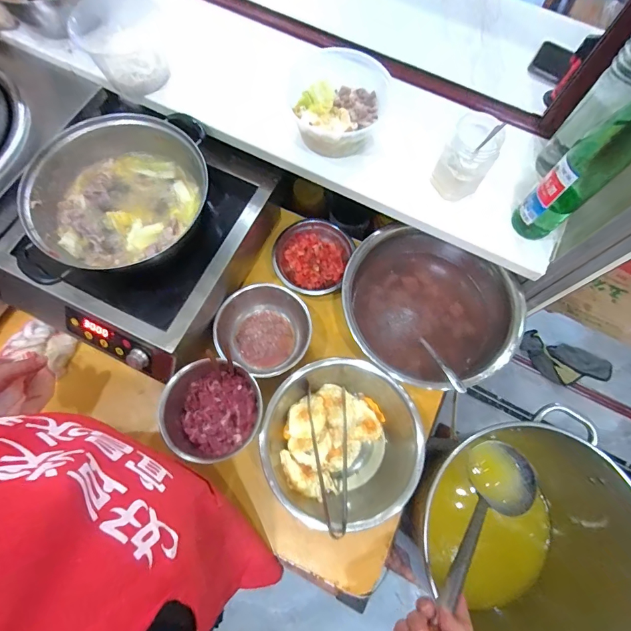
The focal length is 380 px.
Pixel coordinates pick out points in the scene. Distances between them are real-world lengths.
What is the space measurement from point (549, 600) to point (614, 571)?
12.7cm

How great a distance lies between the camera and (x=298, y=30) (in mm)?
675

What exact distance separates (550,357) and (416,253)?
1.004 meters

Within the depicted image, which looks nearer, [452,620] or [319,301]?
[452,620]

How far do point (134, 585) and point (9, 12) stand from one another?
878mm

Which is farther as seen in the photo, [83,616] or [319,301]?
[319,301]

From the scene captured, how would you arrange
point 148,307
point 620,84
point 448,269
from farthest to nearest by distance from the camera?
point 448,269, point 148,307, point 620,84

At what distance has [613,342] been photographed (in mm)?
1449

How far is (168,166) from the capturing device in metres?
0.671

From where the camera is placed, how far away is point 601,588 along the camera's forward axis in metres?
0.602

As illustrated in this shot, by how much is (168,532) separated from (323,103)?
59.7 cm

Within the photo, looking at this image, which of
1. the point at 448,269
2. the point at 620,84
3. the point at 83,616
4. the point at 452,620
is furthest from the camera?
the point at 448,269

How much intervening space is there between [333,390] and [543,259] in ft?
1.343

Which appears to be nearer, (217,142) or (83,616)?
(83,616)

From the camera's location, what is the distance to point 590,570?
24.77 inches

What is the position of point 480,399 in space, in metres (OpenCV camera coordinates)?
(0.582, 0.295, 1.340)

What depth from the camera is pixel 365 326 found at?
769 mm

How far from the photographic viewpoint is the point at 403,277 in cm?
75.5

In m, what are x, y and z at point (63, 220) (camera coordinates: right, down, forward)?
(-0.408, -0.154, 0.616)

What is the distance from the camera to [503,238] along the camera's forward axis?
0.645 meters

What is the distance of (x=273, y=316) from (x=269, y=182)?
0.249 metres

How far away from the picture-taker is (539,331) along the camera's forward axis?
143.5 cm

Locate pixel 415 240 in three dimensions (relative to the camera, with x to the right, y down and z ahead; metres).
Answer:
(0.181, -0.136, 0.688)
